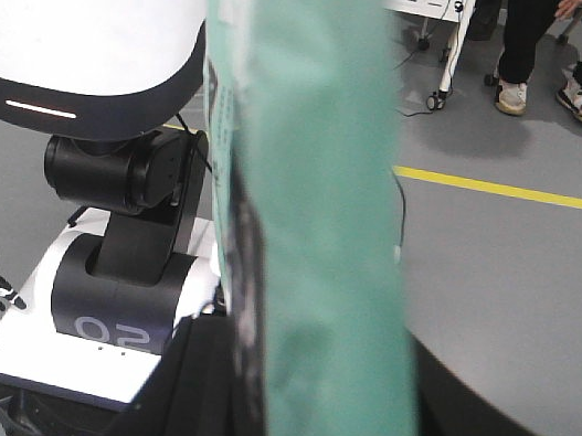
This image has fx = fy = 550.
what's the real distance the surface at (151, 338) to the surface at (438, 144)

1.51 m

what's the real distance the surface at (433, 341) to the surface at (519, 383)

0.22 m

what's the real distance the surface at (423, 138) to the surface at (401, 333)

2.12 m

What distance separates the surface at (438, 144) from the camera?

2.10 m

